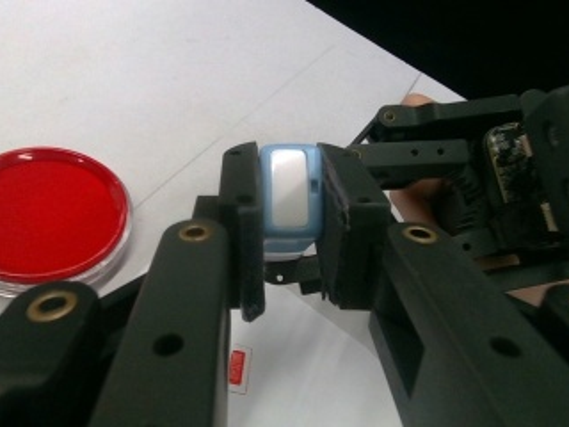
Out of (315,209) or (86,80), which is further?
(86,80)

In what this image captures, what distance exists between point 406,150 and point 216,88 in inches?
7.41

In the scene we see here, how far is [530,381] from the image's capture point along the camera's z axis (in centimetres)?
5.0

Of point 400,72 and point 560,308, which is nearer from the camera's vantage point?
point 560,308

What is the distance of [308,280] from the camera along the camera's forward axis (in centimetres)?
14.6

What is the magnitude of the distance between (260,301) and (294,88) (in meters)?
0.28

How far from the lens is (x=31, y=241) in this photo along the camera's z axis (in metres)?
0.16

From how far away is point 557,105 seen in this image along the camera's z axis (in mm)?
117

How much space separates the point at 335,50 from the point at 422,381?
0.40 m

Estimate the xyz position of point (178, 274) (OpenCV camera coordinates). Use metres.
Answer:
(-0.019, 0.011, 0.066)

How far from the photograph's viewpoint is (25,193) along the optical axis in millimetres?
176

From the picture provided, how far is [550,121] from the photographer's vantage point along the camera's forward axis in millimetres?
124

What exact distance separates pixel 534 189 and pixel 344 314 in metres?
0.12

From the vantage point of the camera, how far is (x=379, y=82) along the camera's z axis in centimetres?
40.2

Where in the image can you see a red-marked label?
(237, 367)

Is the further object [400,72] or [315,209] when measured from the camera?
[400,72]

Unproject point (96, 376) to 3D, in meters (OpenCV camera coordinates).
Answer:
(-0.031, 0.027, 0.062)

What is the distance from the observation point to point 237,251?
0.288 feet
